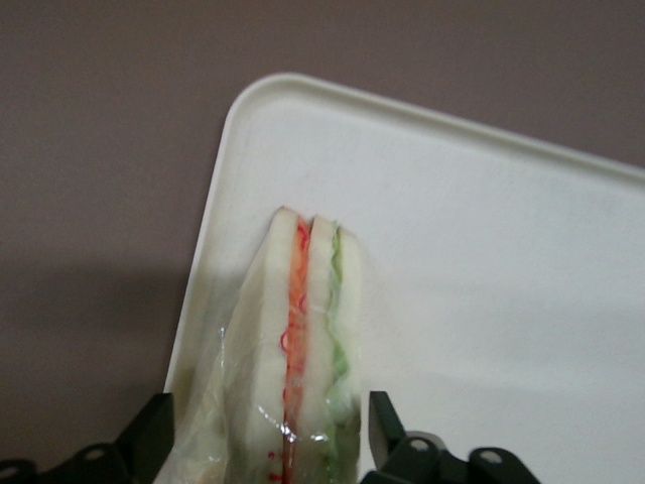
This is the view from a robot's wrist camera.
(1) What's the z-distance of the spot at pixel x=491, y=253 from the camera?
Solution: 23.2 cm
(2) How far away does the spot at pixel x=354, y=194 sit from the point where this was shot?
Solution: 22.3 cm
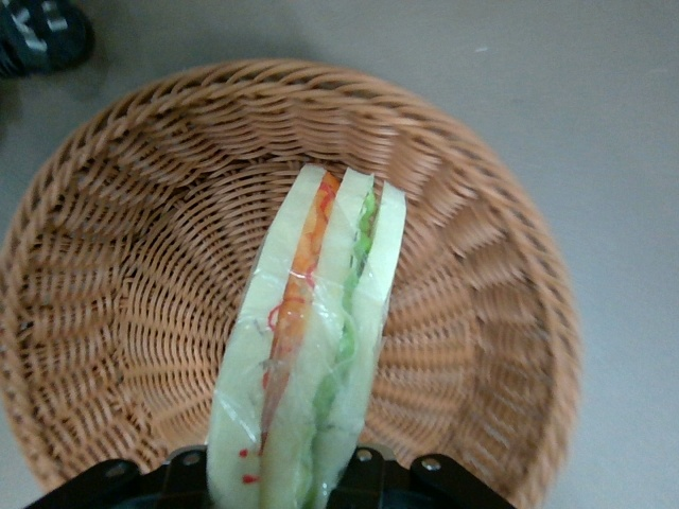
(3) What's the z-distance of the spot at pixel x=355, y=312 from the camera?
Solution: 12.5 cm
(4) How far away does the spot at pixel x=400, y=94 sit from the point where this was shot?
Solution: 18.0 cm
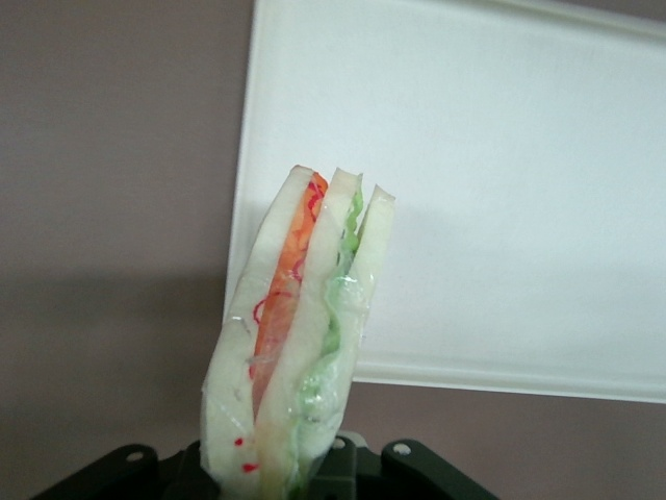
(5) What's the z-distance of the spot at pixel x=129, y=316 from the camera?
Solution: 26.7 cm
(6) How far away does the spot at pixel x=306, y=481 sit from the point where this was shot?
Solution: 11.1 cm
